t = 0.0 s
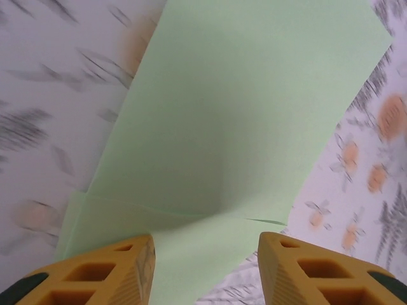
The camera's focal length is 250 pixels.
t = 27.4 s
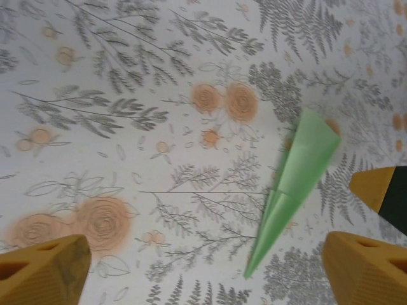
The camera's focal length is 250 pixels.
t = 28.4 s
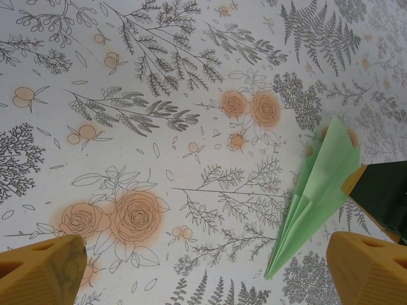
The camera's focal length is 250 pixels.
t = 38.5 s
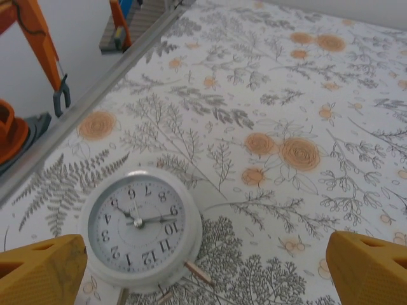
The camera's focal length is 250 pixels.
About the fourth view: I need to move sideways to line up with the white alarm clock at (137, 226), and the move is 2 inches left.
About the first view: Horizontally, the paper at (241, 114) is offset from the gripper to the right.
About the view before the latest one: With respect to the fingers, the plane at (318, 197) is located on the right.
